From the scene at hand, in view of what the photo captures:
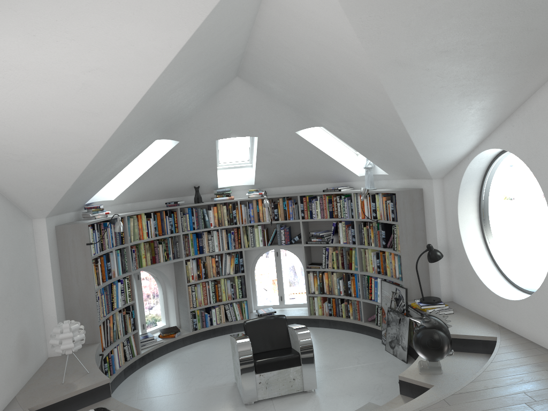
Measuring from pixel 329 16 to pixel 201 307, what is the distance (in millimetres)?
5303

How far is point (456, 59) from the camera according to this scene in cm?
331

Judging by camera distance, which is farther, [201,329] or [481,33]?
[201,329]

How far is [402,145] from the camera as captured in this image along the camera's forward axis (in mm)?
4797

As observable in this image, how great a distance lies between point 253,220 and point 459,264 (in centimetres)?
313

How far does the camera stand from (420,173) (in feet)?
18.4

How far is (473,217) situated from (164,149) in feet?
12.6

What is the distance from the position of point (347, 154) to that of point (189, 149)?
2201mm

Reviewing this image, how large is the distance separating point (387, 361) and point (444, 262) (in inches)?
55.0

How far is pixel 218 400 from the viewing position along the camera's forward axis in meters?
5.20

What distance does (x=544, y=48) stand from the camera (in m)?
3.34

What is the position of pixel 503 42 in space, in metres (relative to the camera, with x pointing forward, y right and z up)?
(3.20, 1.55, 1.01)

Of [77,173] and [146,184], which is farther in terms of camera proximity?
[146,184]

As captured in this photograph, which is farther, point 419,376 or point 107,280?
point 107,280

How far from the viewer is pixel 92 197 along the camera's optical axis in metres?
5.95

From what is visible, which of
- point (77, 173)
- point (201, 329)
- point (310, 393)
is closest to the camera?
point (77, 173)

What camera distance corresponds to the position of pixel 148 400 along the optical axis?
5.34 metres

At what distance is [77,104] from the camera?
10.4 feet

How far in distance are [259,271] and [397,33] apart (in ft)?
95.9

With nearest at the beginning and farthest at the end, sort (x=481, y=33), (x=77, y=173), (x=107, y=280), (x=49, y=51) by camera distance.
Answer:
1. (x=49, y=51)
2. (x=481, y=33)
3. (x=77, y=173)
4. (x=107, y=280)

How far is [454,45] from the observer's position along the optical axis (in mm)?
3158

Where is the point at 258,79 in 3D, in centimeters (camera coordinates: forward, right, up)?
(511, -17, 120)

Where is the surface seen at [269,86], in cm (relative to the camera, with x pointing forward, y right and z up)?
(517, -4, 114)
